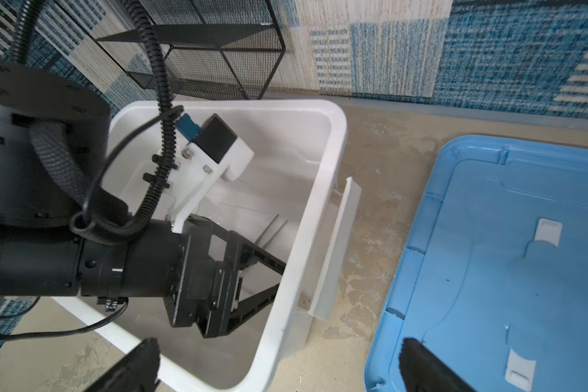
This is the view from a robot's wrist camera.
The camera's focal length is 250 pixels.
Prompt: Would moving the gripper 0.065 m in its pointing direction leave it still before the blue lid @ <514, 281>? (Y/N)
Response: Y

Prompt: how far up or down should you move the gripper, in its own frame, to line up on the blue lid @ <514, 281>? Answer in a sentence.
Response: For the arm to point straight at the blue lid @ <514, 281>, its up/down shift in gripper coordinates is 0.086 m down.

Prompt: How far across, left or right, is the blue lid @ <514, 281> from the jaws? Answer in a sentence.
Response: In the left-right direction, the blue lid @ <514, 281> is displaced from the claw by 0.246 m to the right.

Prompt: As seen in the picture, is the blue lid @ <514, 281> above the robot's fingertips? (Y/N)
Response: Y.

